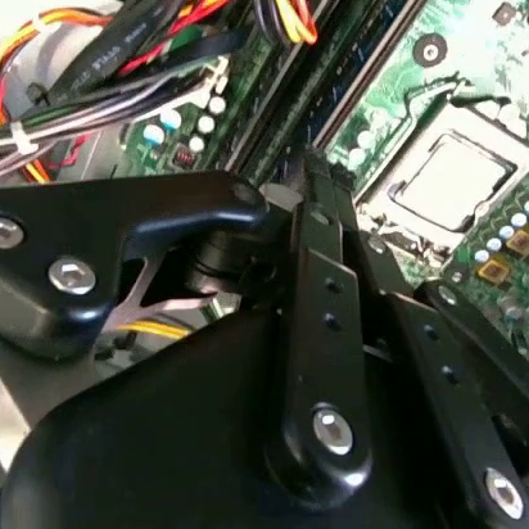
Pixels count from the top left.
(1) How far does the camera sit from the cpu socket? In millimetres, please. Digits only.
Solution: 194
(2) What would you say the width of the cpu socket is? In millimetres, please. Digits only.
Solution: 55
